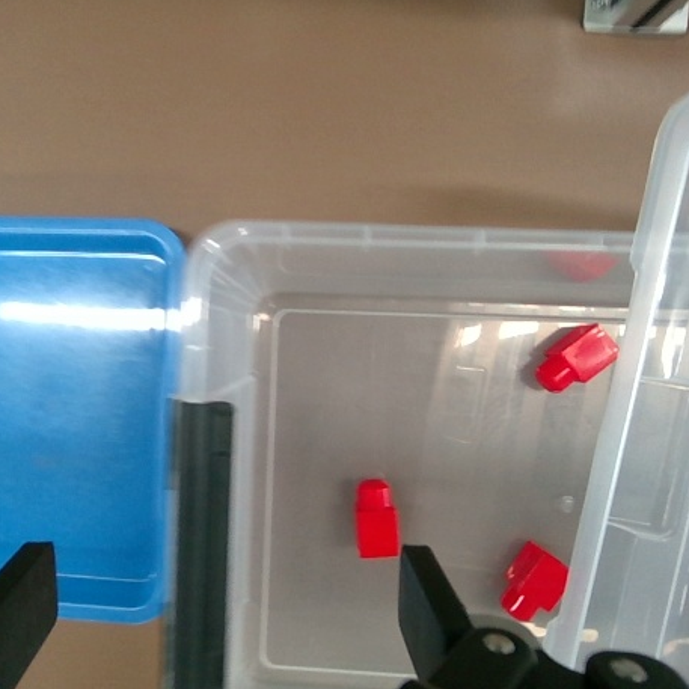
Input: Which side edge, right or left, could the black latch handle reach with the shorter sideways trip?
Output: Left
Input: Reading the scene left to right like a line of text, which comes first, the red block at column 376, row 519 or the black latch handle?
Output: The black latch handle
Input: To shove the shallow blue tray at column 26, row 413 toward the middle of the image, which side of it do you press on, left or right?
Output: Left
